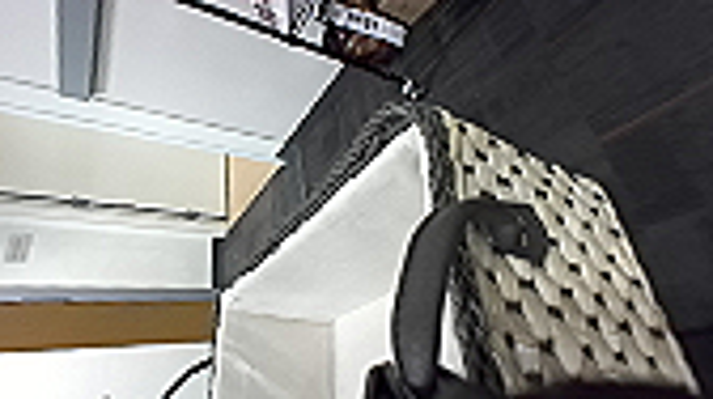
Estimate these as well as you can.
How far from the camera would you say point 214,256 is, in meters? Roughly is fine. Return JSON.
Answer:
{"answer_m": 3.66}
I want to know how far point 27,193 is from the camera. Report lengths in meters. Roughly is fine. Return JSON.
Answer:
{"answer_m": 2.75}
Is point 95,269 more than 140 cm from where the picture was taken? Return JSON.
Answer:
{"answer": true}
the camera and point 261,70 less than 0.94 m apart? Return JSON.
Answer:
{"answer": false}
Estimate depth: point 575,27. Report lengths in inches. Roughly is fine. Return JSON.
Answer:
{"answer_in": 39}
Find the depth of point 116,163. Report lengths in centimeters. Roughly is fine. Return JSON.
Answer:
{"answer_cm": 310}
